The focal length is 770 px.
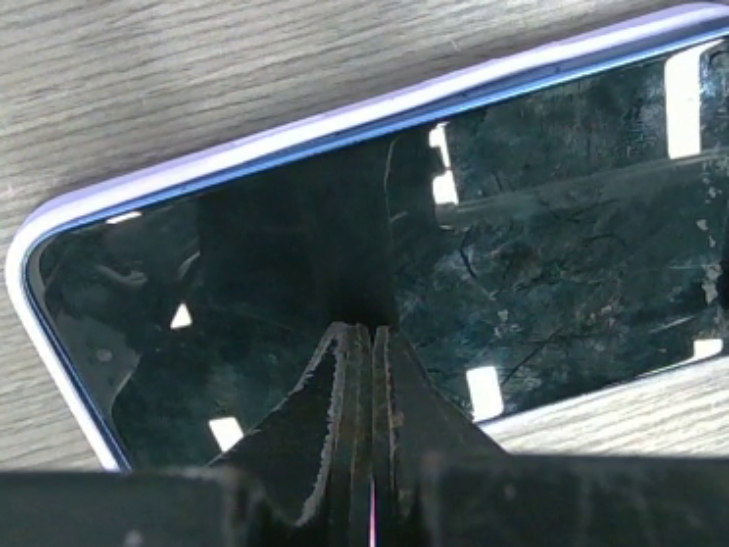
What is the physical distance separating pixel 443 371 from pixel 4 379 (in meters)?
0.09

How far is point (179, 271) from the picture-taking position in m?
0.14

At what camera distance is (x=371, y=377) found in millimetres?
117

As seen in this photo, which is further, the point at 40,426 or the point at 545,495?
the point at 40,426

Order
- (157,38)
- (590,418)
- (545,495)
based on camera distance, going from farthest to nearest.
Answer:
(590,418), (157,38), (545,495)

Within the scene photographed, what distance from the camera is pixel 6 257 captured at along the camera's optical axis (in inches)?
5.59

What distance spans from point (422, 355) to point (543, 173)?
0.05 metres

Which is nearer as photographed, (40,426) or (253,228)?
(253,228)

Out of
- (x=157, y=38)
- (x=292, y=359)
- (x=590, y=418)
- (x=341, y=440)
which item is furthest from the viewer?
(x=590, y=418)

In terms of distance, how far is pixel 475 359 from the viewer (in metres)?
0.16

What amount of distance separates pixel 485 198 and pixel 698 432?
94mm

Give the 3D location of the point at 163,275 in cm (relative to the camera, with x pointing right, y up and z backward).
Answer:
(-3.7, 0.0, -14.5)

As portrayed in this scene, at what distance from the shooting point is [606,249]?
154mm

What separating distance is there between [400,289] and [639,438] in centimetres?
8.1

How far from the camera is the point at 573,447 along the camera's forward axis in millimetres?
189

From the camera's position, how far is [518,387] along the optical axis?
16.9 cm

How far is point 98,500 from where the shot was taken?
0.03 meters

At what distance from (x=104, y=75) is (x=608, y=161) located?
9.4 cm

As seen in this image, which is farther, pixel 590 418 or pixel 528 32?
pixel 590 418

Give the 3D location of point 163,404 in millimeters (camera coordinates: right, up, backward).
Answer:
(-41, -27, -158)

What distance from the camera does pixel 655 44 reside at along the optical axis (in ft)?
0.45

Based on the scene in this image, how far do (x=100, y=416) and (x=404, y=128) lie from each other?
8.4 centimetres

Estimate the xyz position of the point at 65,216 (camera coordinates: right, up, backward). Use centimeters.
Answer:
(-5.3, 1.0, -13.8)
